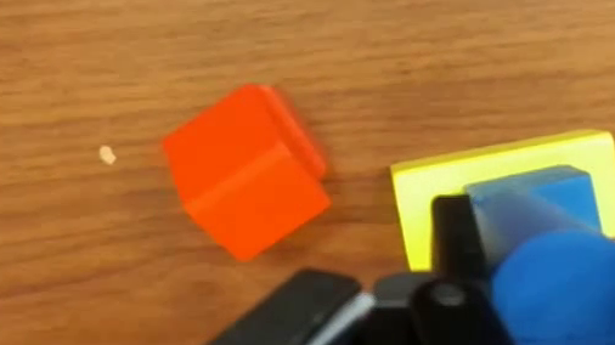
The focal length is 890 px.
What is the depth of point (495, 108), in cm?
27.7
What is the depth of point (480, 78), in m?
0.276
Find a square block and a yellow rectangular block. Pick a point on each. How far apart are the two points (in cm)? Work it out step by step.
Square block: pixel (246, 159), depth ~ 22.5 cm
Yellow rectangular block: pixel (440, 171), depth ~ 24.7 cm
Offset across the image ~ 5.0 cm
Depth offset = 24.7 - 22.5 = 2.2 cm
Total distance = sqrt(offset across the image**2 + depth offset**2) = sqrt(5.0**2 + 2.2**2) = 5.5 cm
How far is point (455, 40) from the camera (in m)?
0.275
